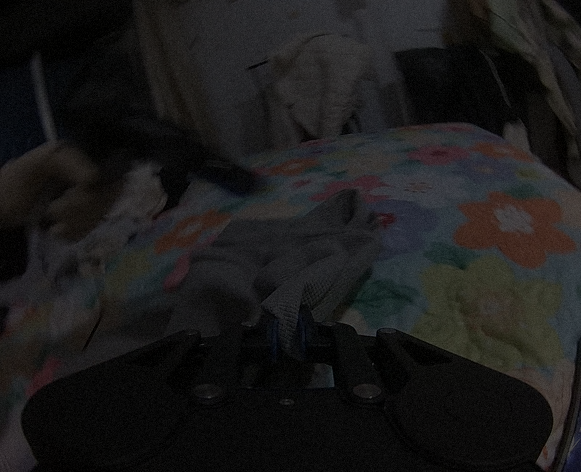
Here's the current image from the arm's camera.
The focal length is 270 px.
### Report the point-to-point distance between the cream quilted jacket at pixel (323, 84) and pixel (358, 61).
Approximately 218 mm.

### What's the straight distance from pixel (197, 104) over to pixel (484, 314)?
Approximately 1895 mm.

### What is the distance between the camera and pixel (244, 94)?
Approximately 1616 mm.

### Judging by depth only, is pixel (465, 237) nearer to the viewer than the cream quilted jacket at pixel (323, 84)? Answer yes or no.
Yes.

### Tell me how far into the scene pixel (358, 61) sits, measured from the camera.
Approximately 1040 mm.

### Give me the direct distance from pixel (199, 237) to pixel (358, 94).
Approximately 1154 mm.

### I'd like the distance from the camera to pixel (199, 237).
Approximately 483 mm.

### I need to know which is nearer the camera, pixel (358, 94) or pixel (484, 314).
Pixel (484, 314).

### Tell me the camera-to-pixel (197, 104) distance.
Approximately 1562 mm.

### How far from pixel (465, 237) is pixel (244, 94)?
Approximately 1789 mm.

